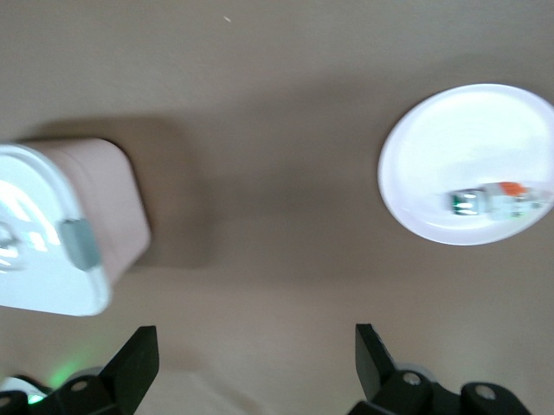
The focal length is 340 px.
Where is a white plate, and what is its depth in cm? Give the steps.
Pixel: (472, 136)
Opposite edges: (466, 86), (466, 245)
Apparent size = 245 - 86 = 159 px
Physical size ~ 18.3 cm
Depth = focal length * physical size / apparent size = 340 * 18.3 / 159 = 39.1 cm
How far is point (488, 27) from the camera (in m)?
0.32
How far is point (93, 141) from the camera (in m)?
0.47
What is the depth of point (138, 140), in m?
0.49
